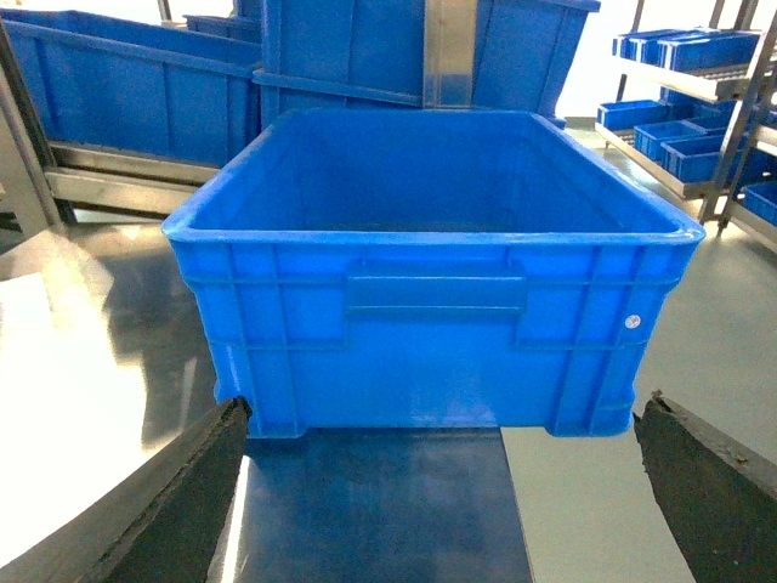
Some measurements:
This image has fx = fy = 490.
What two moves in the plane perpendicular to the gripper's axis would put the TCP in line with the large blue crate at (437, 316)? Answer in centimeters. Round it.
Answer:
To center the large blue crate at (437, 316) on the tool axis, the gripper moves 2 cm right and 9 cm down.
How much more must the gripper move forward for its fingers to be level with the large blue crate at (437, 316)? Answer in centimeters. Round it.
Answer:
For the fingertips to be even with the large blue crate at (437, 316), the arm must advance 19 cm.
